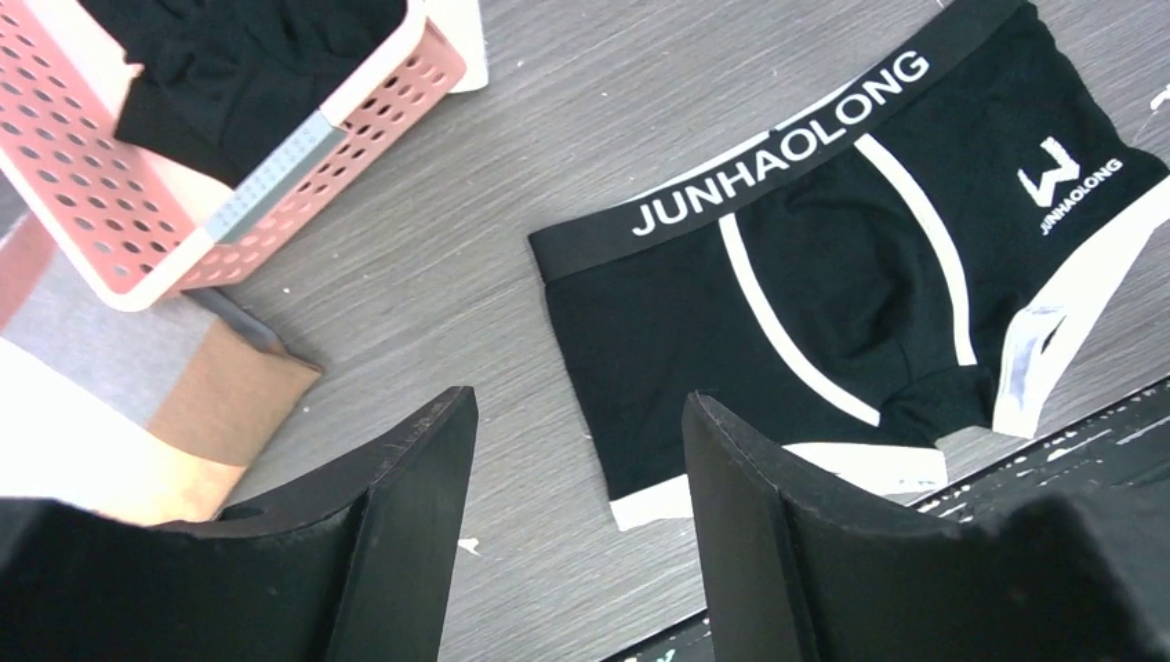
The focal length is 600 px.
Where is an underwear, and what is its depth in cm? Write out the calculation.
Position in the image: (858, 282)
Edges: (594, 438), (1125, 145)
Apparent span = sqrt((1125 - 594)^2 + (438 - 145)^2) = 606 px
Real span: about 35.0 cm
Distance = focal length * real span / apparent span = 600 * 35.0 / 606 = 34.7 cm
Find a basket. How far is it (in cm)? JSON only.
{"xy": [160, 233], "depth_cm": 33.3}
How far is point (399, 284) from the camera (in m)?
0.359
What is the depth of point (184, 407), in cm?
31.8
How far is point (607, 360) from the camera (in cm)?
35.4
